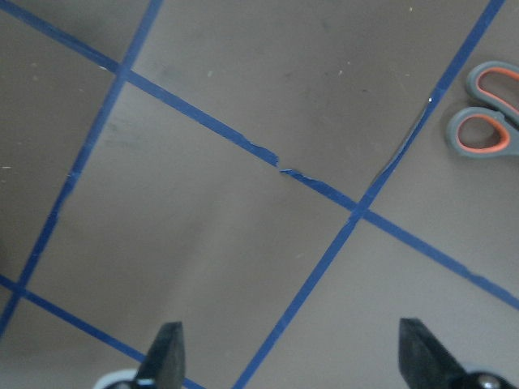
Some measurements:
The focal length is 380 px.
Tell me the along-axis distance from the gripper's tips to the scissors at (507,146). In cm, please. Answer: That'd be 15.3 centimetres.
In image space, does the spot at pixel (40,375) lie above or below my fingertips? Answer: The spot at pixel (40,375) appears below the fingertips in the picture.
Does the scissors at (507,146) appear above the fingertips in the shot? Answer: Yes.
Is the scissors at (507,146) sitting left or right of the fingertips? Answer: Pretty sure it's right.
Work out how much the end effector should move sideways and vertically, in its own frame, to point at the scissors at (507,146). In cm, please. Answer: Go 18.5 centimetres right and 8.2 centimetres up.
